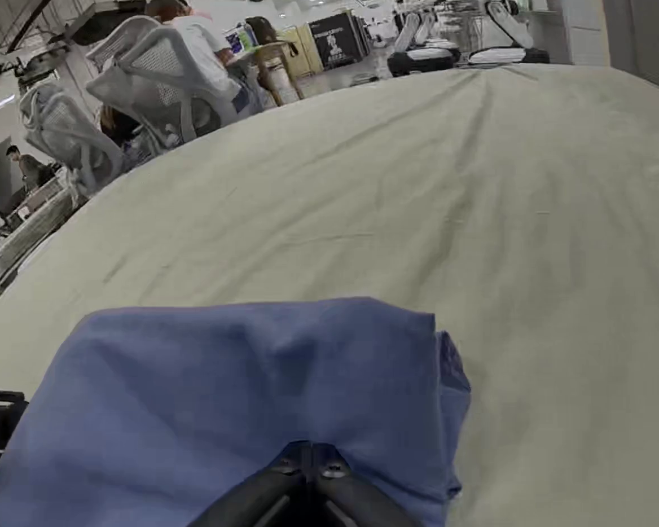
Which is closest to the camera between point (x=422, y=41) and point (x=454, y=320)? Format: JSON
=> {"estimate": "point (x=454, y=320)"}
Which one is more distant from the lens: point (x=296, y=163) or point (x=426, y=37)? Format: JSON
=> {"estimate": "point (x=426, y=37)"}
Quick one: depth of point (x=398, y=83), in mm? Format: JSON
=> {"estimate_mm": 725}
